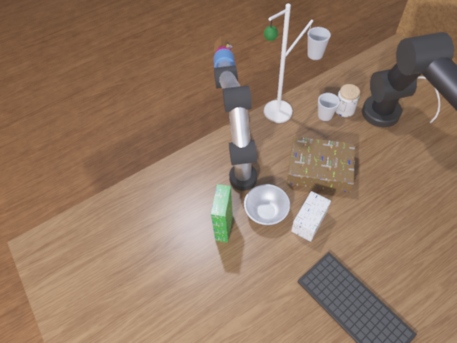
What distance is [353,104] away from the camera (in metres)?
1.390

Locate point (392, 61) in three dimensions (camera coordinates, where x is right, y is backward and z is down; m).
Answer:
(0.661, -1.596, -0.445)

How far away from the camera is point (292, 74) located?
2.553m

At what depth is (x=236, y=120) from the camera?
1137 millimetres

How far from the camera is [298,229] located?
3.831 feet

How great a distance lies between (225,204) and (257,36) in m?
2.012

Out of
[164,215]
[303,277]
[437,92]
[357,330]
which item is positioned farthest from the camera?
[437,92]

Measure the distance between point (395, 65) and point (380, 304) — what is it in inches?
27.98

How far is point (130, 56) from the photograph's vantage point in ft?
8.889

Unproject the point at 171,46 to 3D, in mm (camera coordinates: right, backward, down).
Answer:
(-400, -2750, -866)

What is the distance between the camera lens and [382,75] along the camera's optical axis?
1279 mm

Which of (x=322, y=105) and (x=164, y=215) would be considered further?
(x=322, y=105)

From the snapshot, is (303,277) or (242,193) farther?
(242,193)

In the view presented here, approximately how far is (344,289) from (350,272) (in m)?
0.055

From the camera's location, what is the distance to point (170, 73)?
2.605 m

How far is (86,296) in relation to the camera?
3.683 feet

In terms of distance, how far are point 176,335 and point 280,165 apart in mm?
626
